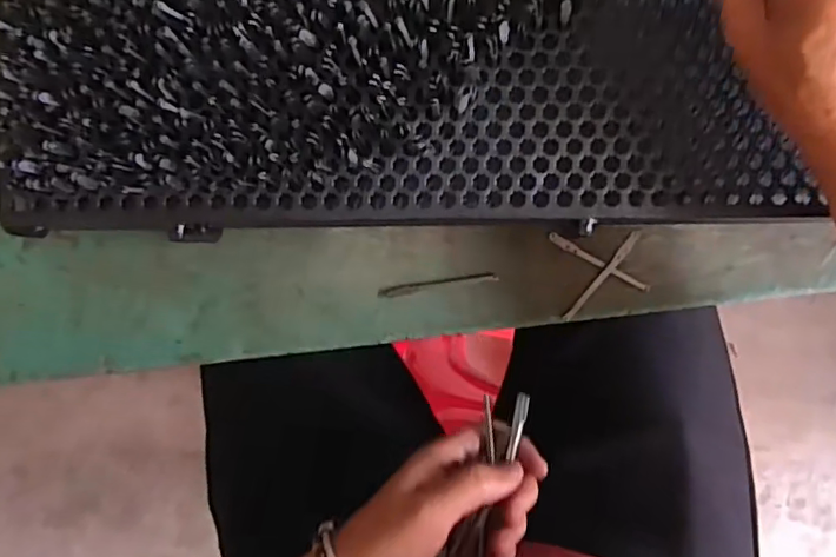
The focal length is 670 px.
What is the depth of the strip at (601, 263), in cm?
39.6
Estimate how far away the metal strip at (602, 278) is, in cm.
39.5
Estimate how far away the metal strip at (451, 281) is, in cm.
40.5
